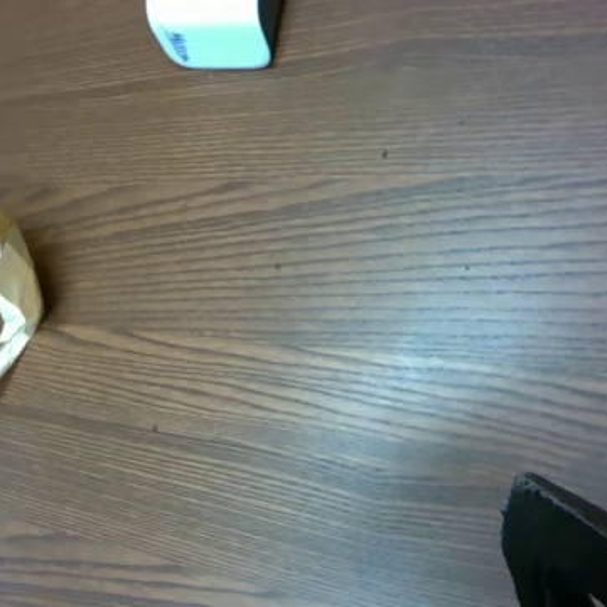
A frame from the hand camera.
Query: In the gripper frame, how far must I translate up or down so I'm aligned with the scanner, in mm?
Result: 85 mm up
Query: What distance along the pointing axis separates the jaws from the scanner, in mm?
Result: around 371 mm
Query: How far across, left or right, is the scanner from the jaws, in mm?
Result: 18 mm left
